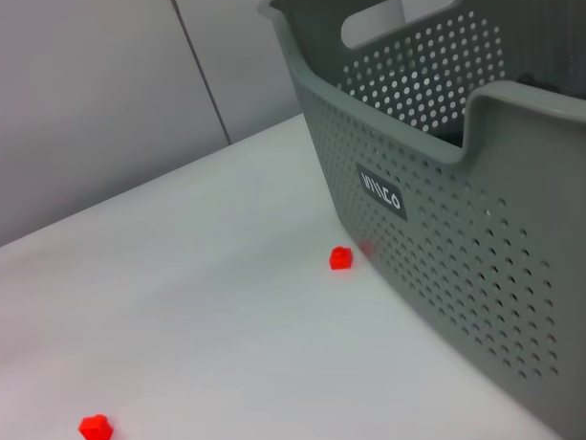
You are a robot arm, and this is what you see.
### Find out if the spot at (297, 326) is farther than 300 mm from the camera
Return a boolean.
True

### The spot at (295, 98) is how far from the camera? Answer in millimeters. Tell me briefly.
Roughly 750 mm.

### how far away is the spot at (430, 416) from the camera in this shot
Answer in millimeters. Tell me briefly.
Depth: 322 mm.

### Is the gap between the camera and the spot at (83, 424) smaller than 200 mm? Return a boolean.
False

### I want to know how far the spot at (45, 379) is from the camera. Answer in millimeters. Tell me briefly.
The depth is 457 mm.

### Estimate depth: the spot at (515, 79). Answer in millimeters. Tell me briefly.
Close to 518 mm.

